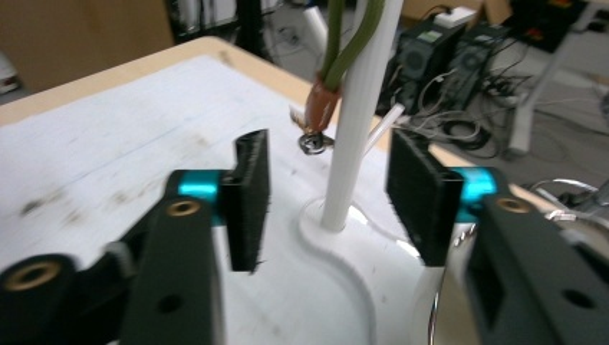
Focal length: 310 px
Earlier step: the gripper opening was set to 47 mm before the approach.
- Which object has the greater depth, the white post @ x=355, y=115 or the point at x=88, y=135? Tell me briefly.
- Looks like the point at x=88, y=135.
- Need depth of the point at x=25, y=145 from the camera. (in centimetres) Tell me briefly.
- I'd estimate 32.7 cm.
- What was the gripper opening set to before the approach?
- 47 mm
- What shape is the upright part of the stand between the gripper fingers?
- A long, thin cylinder
- Which is nearer to us in this shot, the point at x=343, y=255 or the point at x=112, y=268? Tell me briefly.
- It's the point at x=112, y=268.
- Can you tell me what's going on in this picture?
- A black two-fingered gripper is reaching toward a white stand on a white tabletop, with a brown item with green stems hanging beside its post, and electronics and tangled cables in the background.
